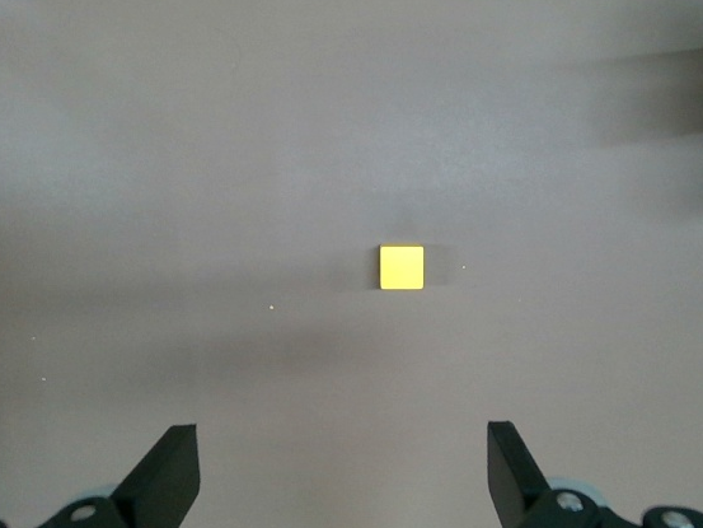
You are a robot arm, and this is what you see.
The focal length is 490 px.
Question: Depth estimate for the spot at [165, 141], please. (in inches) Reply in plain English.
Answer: It's roughly 24.1 inches from the lens.

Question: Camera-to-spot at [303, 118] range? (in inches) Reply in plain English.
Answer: Estimated at 23.5 inches.

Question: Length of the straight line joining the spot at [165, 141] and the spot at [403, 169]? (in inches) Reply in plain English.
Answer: I'd say 11.6 inches.

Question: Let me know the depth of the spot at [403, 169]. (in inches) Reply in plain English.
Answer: Around 23.5 inches.

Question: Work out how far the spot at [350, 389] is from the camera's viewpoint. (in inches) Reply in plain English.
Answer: 25.1 inches, roughly.

